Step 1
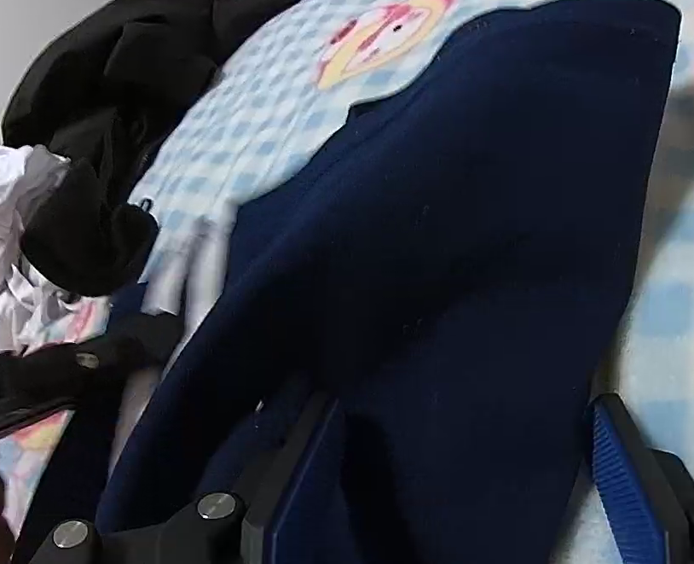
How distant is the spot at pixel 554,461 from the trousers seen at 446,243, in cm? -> 5.6cm or so.
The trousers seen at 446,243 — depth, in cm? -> The depth is 12.3cm.
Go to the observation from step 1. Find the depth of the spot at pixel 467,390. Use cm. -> The depth is 11.7cm.
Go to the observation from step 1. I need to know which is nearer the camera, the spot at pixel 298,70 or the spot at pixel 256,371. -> The spot at pixel 256,371, I think.
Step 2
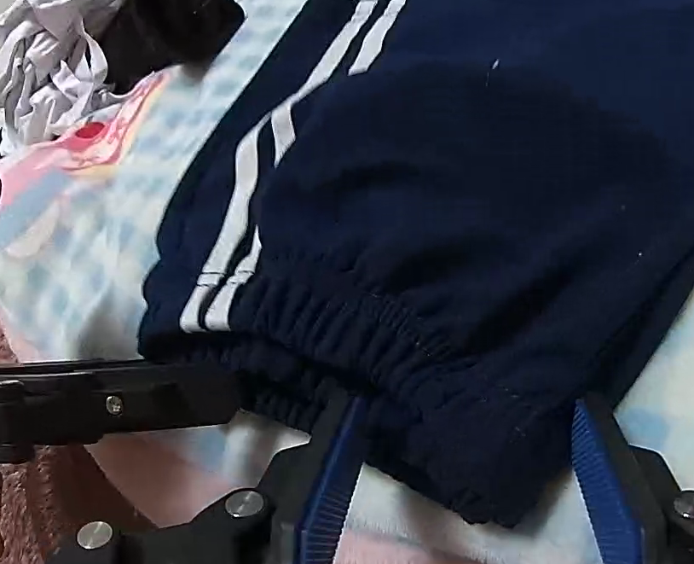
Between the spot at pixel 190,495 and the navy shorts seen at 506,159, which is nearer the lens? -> Should be the navy shorts seen at 506,159.
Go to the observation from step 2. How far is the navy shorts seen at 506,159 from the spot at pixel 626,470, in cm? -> About 8.9cm, straight-line.
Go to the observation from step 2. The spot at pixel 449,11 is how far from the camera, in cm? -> The camera is 22.5cm from the spot at pixel 449,11.
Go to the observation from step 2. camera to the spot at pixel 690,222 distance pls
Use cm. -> 11.0cm.
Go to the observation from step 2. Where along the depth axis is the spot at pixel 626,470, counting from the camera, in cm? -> Roughly 7.8cm from the viewpoint.
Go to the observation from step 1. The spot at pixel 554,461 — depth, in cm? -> Approximately 9.9cm.
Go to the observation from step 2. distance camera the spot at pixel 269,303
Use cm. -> About 14.8cm from the camera.
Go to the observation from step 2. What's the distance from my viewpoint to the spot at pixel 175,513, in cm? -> About 17.4cm.
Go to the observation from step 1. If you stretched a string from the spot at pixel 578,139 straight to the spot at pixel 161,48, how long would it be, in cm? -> It comes to 53.5cm.
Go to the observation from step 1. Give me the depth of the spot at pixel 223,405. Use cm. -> Close to 14.3cm.
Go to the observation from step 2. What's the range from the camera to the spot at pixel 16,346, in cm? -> Somewhere near 27.6cm.
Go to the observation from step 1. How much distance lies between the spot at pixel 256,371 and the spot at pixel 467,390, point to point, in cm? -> I get 5.8cm.
